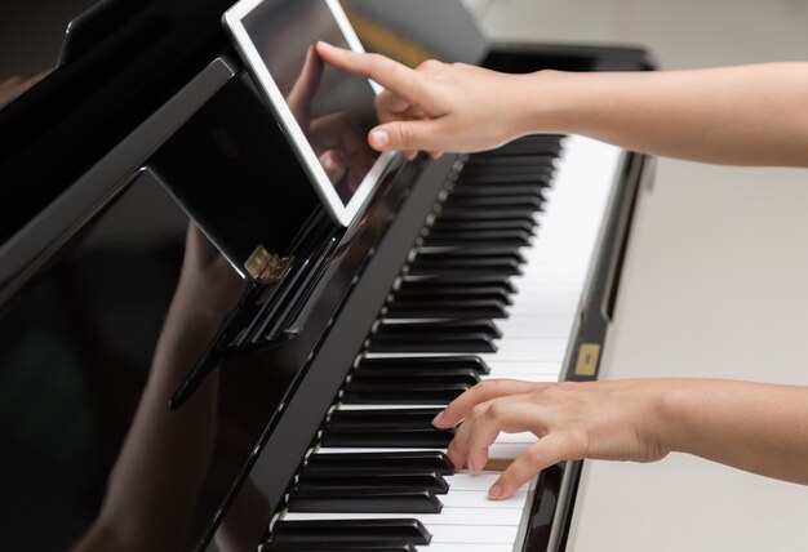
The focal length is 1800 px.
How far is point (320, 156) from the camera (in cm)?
122.0
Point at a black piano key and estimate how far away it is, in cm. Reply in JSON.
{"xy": [350, 532], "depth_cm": 105.5}
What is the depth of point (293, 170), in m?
1.223
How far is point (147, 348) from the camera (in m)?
1.037
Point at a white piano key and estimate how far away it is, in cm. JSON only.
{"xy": [493, 450], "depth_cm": 113.4}
